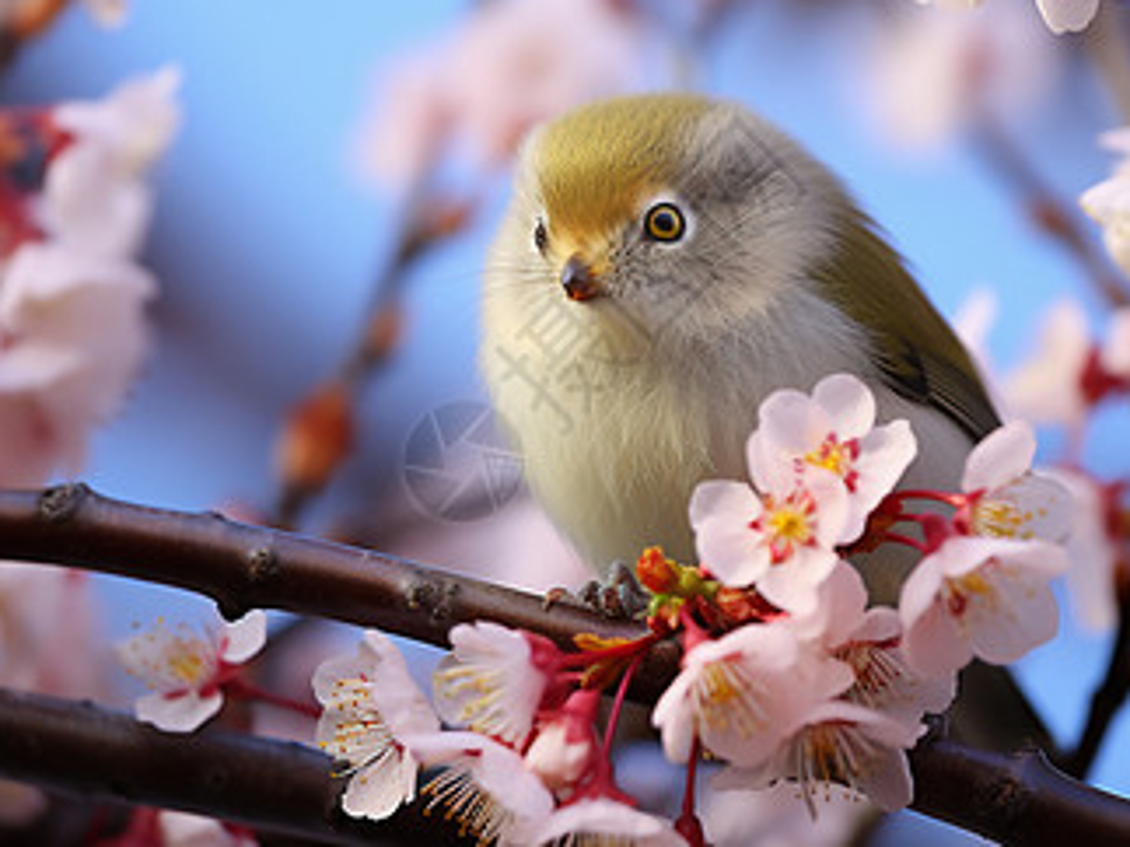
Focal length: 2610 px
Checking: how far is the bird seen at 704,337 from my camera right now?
~31.7 cm
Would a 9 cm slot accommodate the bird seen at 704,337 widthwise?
yes
